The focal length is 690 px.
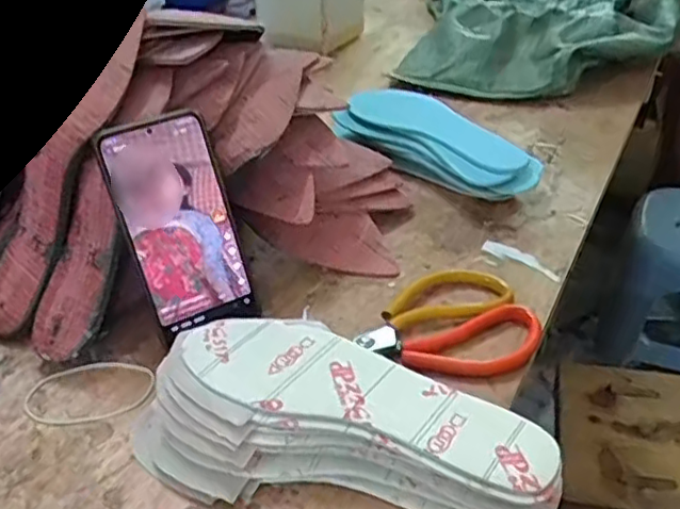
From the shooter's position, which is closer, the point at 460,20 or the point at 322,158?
the point at 322,158

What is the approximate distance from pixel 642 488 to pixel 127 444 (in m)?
0.516

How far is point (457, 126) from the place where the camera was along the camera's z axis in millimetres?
681

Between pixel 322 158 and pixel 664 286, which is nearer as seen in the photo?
pixel 322 158

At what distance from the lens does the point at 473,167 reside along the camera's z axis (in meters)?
0.621

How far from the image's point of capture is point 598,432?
2.423ft

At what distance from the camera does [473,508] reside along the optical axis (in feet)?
1.216

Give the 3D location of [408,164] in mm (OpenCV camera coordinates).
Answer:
(68, -89, 676)

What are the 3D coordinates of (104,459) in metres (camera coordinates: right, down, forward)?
(-0.147, 0.129, 0.430)

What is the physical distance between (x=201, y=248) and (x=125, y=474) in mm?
162

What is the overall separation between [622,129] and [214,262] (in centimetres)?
49.3

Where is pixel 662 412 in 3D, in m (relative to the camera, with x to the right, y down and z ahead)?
(0.356, 0.175, 0.757)

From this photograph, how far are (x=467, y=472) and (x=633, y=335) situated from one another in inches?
50.03

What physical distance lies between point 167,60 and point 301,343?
23.7 centimetres

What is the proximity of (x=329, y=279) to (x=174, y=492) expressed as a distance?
0.706ft

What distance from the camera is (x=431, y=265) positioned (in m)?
0.569

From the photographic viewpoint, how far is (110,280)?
0.492 metres

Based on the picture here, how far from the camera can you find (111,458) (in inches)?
16.89

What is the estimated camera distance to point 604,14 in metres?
0.853

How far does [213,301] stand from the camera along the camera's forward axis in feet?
1.659

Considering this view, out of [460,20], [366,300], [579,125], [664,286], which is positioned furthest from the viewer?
[664,286]

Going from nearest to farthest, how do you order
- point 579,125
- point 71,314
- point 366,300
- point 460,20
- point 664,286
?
1. point 71,314
2. point 366,300
3. point 579,125
4. point 460,20
5. point 664,286
